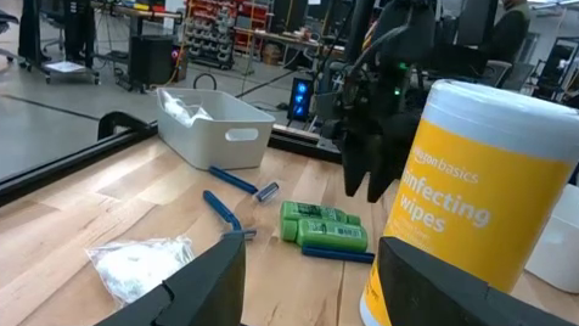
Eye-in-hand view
The spot at pixel (x=159, y=56) further away than the spot at pixel (x=277, y=324)? Answer in JSON. Answer: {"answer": true}
The spot at pixel (x=178, y=151) further away than the spot at pixel (x=6, y=49)? Answer in JSON. Answer: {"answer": false}
The spot at pixel (x=264, y=17) further away than the spot at pixel (x=88, y=284)? Answer in JSON. Answer: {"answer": true}
From the camera, how far is the spot at pixel (x=211, y=290)? Answer in m. Answer in JSON. Answer: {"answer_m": 0.071}
What's the distance between the spot at pixel (x=264, y=17) and the spot at pixel (x=211, y=290)? Answer in m. Answer in JSON. Answer: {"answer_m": 3.910}
